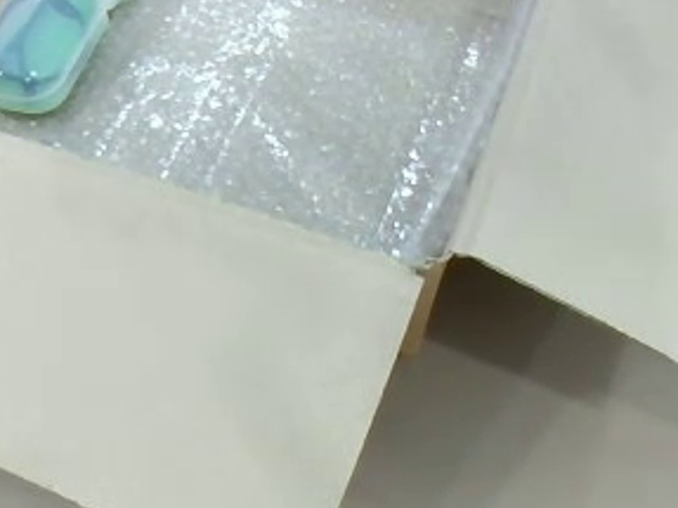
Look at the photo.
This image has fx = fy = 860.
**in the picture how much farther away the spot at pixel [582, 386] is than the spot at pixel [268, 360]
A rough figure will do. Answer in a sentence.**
Subtracting the depth of the spot at pixel [268, 360] from that of the spot at pixel [582, 386] gives 0.08 m.

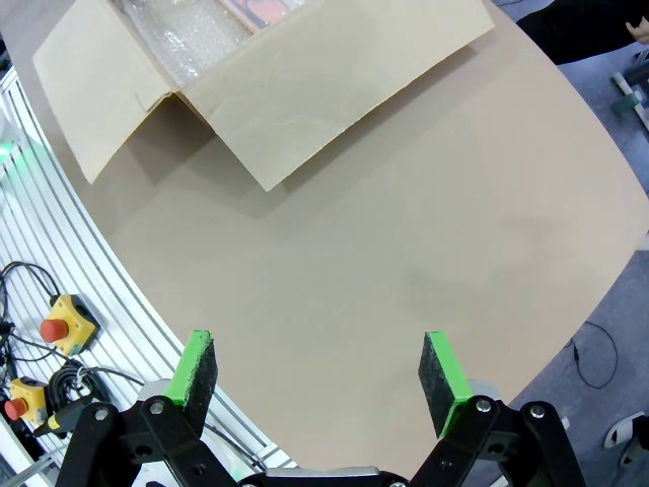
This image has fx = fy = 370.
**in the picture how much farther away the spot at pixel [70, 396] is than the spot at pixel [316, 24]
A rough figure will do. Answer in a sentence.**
Subtracting the depth of the spot at pixel [316, 24] from that of the spot at pixel [70, 396] gives 0.24 m.

